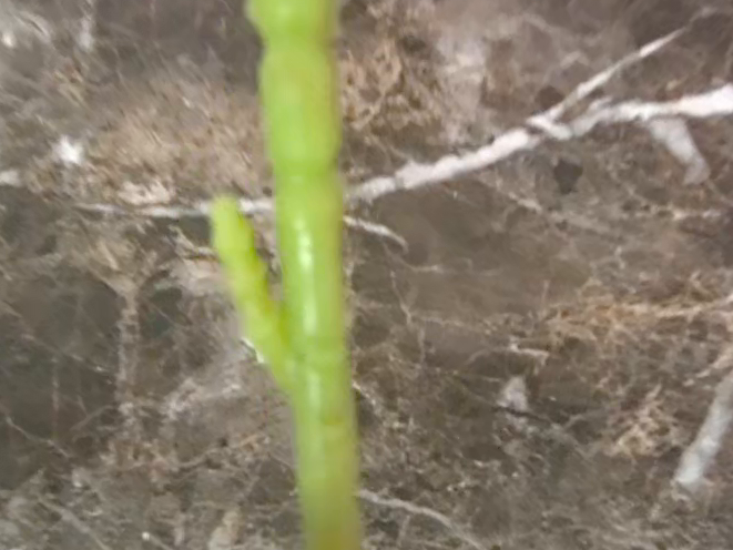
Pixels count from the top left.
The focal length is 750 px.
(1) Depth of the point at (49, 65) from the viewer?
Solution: 0.214 meters, roughly.
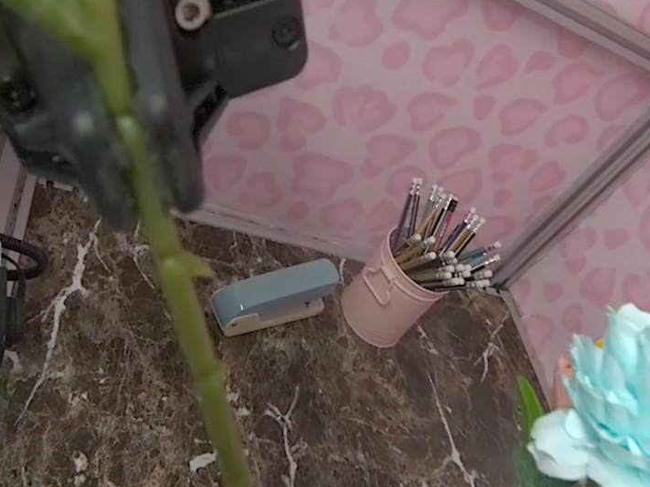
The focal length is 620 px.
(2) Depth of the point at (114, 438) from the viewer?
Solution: 0.548 meters, roughly.
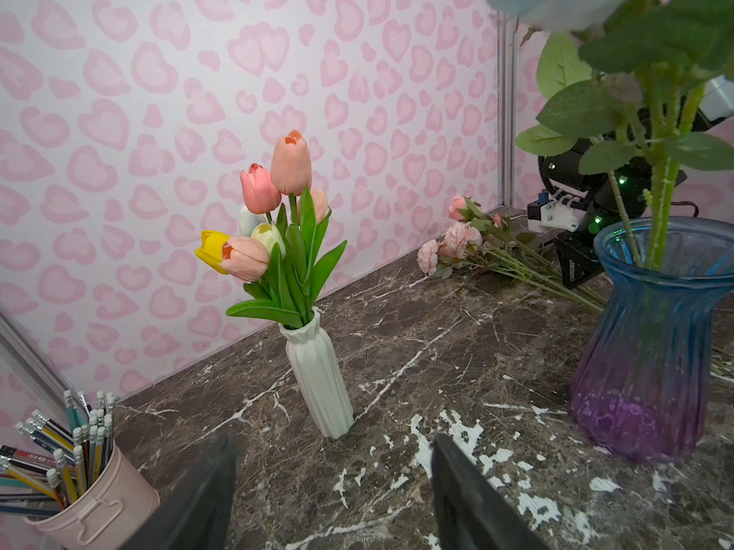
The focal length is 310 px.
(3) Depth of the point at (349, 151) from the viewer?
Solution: 0.711 meters, roughly.
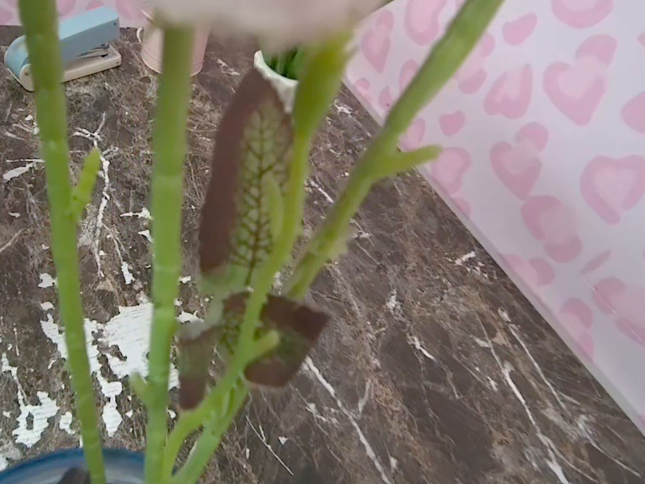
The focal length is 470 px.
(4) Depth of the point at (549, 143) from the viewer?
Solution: 0.611 meters, roughly.
